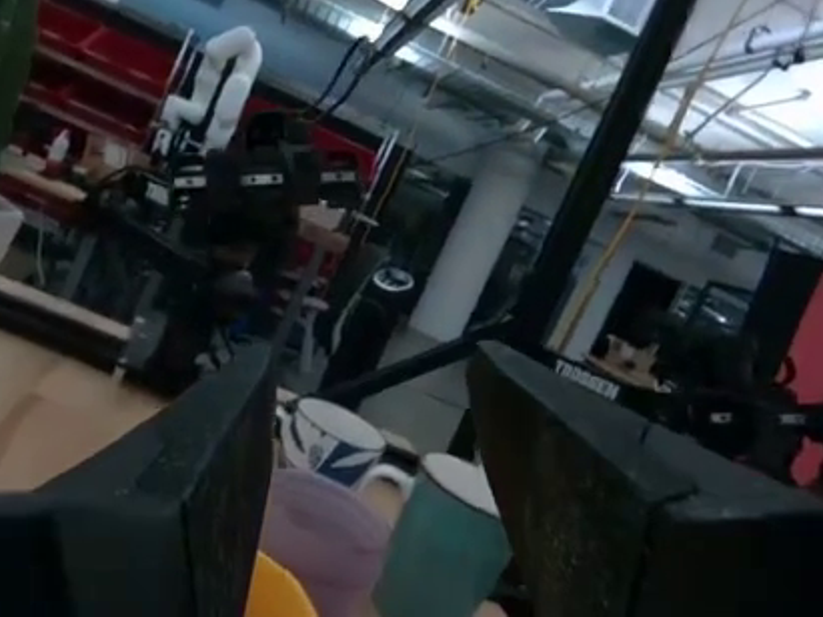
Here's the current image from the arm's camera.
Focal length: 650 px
<question>Would moving the green mug at column 449, row 545 rightward in the camera view bring it horizontally closer to the lilac ribbed mug at column 325, row 535?</question>
<answer>no</answer>
<question>A vertical partition drawn in the image halfway between the lilac ribbed mug at column 325, row 535 and the green mug at column 449, row 545 splits the picture in two. Which part holds the lilac ribbed mug at column 325, row 535: left or right?</question>
<answer>left</answer>
